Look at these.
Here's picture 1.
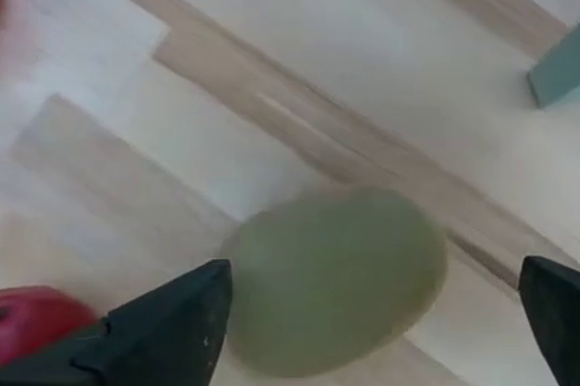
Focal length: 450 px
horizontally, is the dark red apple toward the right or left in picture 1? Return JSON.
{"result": "left"}

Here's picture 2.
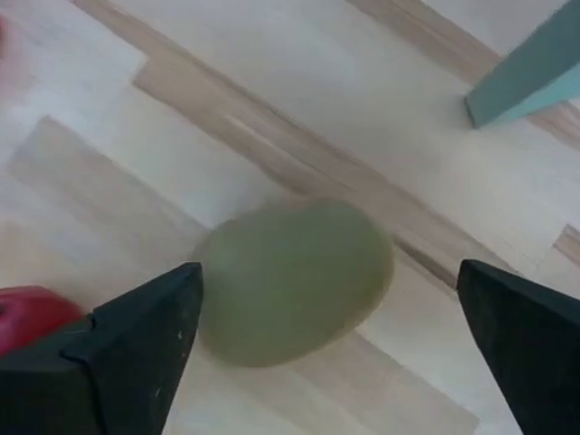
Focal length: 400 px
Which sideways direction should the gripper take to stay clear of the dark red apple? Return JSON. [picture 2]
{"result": "right"}

